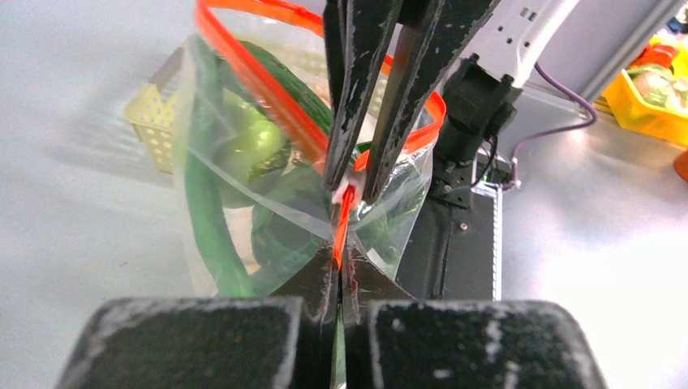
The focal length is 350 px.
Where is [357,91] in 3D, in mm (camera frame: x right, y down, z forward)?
(3, -31, 104)

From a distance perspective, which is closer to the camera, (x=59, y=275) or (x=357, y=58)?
(x=357, y=58)

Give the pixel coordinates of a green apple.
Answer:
[251, 145]

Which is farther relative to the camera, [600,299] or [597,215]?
[597,215]

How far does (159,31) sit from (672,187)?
92.2 centimetres

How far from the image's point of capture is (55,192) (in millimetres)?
376

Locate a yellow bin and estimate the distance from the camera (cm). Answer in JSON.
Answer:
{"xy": [657, 88], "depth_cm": 64.4}

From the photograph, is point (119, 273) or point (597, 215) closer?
point (119, 273)

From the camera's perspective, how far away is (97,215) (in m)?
0.37

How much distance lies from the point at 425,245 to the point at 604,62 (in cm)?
55.0

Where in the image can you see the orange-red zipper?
[267,98]

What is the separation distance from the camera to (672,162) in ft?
2.10

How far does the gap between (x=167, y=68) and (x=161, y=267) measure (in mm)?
233

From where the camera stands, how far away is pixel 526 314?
0.03 meters

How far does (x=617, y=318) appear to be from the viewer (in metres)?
0.41

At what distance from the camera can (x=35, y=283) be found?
0.32m

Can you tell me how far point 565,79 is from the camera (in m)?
0.69

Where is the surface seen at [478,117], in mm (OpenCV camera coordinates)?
(158, -94, 419)

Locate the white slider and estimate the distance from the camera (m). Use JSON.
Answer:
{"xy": [349, 183], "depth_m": 0.121}

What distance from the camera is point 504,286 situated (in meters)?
0.41

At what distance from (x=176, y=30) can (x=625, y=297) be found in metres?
0.79

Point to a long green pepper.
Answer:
[207, 220]
